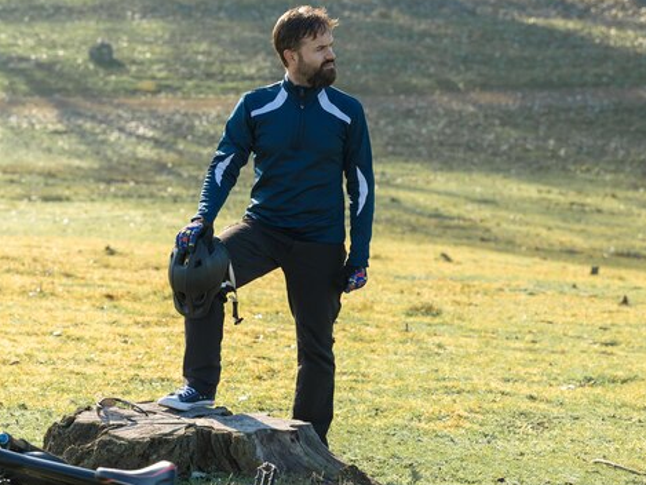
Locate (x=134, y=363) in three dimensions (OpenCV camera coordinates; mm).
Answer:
(-1446, 923, 20977)

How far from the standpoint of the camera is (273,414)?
17898 millimetres

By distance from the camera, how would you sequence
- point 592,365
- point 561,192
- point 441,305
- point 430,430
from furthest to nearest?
point 561,192, point 441,305, point 592,365, point 430,430

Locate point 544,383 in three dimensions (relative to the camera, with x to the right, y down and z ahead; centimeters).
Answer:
(173, 110, 2145)

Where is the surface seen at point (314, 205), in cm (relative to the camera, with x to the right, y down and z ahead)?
(-4, -20, 1482)

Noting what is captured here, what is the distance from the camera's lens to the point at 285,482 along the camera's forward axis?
1334 centimetres

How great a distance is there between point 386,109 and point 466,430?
51.8 metres

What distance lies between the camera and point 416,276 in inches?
1376

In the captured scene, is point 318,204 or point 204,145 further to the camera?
point 204,145

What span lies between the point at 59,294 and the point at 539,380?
757 centimetres

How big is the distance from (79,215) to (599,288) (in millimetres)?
13217

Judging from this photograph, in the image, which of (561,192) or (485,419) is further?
(561,192)

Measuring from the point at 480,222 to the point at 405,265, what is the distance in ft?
35.2

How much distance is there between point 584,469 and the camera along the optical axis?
628 inches

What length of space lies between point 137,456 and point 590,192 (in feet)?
140

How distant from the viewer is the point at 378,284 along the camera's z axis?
32.7 metres

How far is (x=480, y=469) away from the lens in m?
15.5

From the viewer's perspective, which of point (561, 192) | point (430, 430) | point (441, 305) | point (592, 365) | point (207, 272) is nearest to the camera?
point (207, 272)

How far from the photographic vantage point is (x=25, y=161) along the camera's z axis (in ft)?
185

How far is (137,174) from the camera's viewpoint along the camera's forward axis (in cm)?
5468

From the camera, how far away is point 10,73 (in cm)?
7380

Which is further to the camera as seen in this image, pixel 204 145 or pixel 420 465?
pixel 204 145

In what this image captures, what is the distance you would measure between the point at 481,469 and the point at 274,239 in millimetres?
1844
